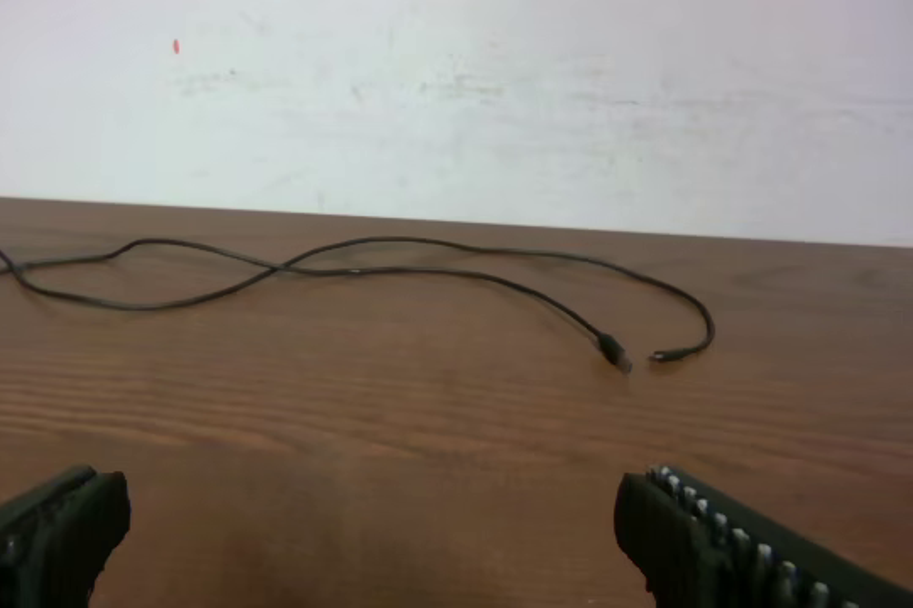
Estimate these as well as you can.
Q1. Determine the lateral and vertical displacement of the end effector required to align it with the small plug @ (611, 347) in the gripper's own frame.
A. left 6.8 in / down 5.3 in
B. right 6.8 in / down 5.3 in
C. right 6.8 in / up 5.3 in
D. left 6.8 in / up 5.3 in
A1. B

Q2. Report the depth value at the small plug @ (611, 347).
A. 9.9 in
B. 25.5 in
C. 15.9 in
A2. C

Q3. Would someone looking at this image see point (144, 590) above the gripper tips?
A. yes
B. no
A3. B

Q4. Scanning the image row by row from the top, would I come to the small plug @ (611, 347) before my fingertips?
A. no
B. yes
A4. B

